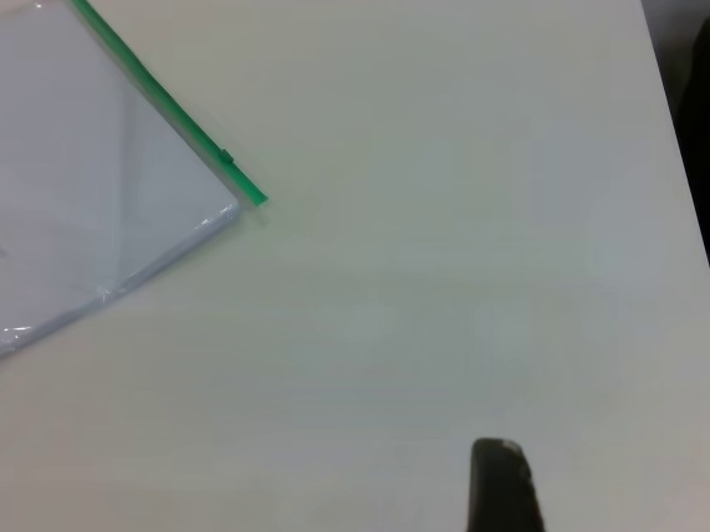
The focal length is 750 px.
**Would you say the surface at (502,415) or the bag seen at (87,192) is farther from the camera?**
bag seen at (87,192)

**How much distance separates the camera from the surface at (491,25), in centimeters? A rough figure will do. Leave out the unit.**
69

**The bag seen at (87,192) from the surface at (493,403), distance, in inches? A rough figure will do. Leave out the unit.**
13

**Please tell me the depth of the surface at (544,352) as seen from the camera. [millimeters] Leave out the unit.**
517

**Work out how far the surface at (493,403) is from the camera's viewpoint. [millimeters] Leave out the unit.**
495

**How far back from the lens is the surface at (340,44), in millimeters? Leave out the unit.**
670

